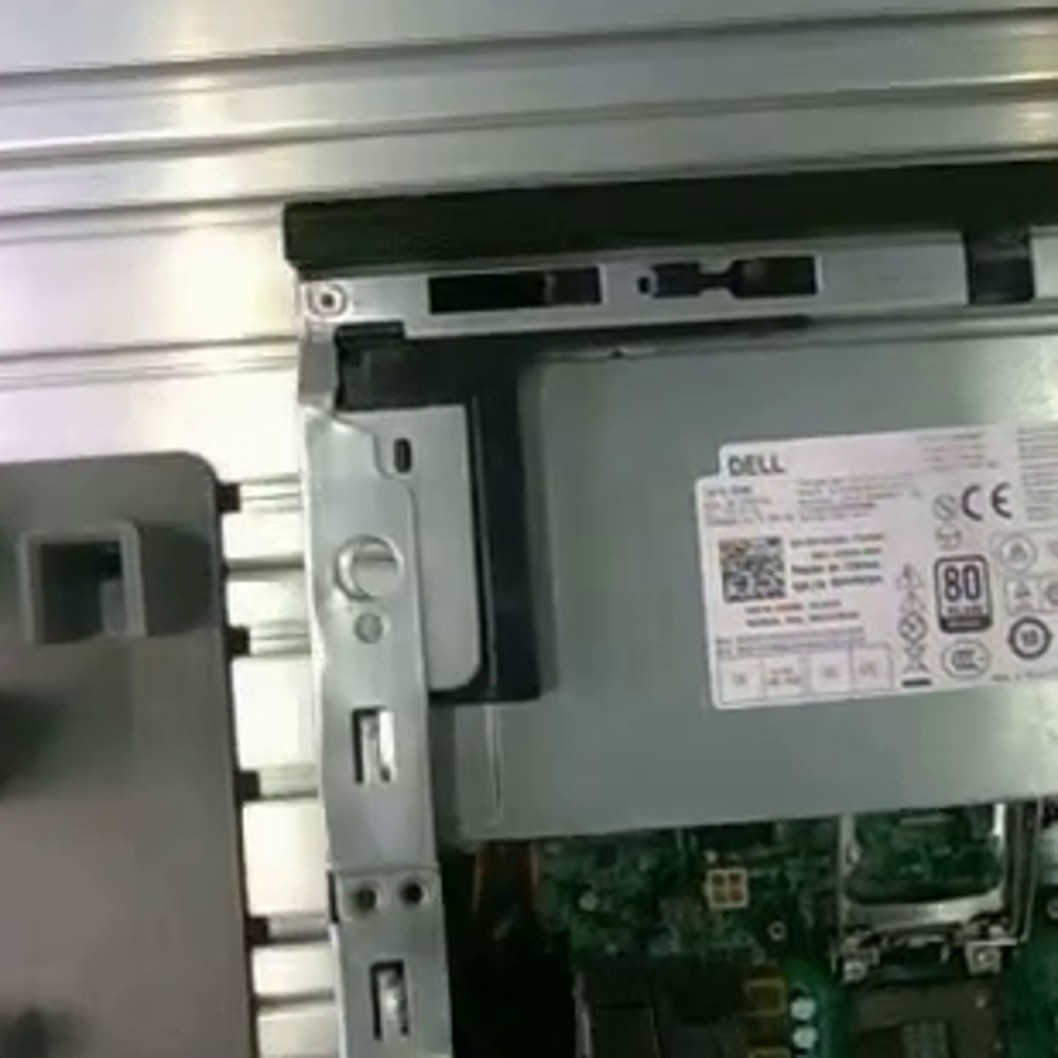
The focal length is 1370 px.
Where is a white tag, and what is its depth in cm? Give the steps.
Location: (919, 563)
Edge pixels: (926, 433), (946, 689)
Size in the image = √((946 - 926)² + (689 - 433)²) = 257 px
Actual size ≈ 4.2 cm
Depth = focal length · actual size / size in the image = 1370 · 4.2 / 257 = 22.4 cm
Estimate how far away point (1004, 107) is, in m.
0.387
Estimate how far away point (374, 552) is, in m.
0.206
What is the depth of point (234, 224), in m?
0.380
